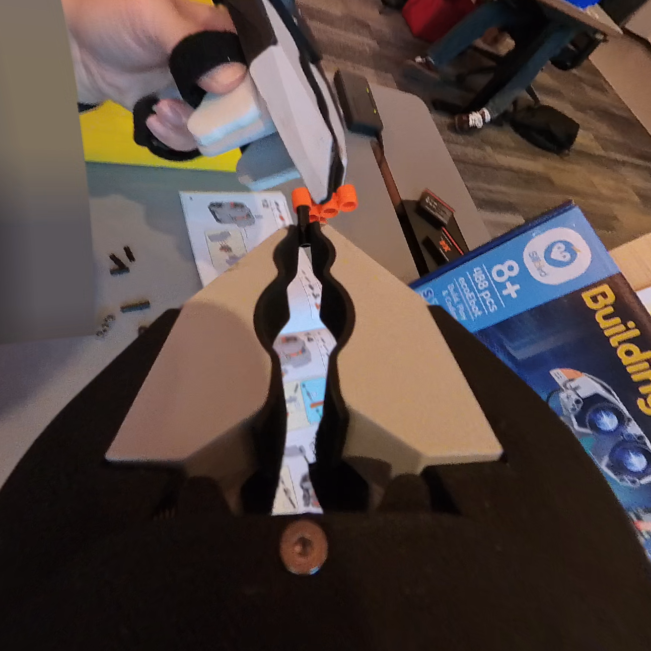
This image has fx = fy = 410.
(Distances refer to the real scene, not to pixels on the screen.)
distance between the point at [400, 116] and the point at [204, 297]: 71.3 cm
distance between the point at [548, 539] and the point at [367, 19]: 302.1 cm
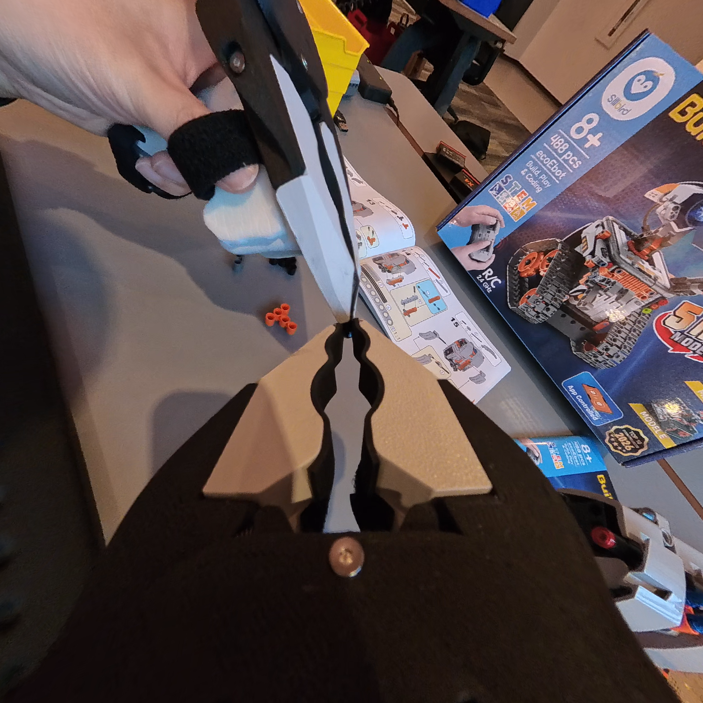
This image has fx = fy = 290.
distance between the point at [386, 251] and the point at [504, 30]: 248.6 cm
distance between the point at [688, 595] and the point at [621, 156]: 32.6 cm
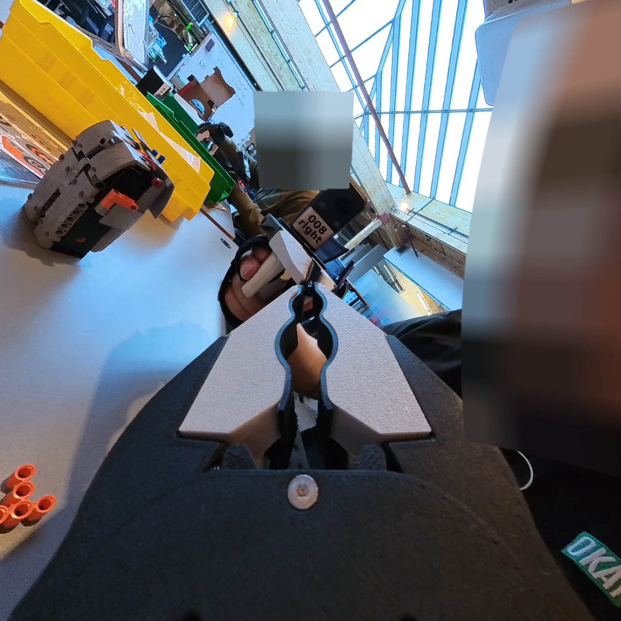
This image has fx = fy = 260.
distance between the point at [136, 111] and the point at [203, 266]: 24.0 cm
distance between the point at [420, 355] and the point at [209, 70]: 403.3 cm
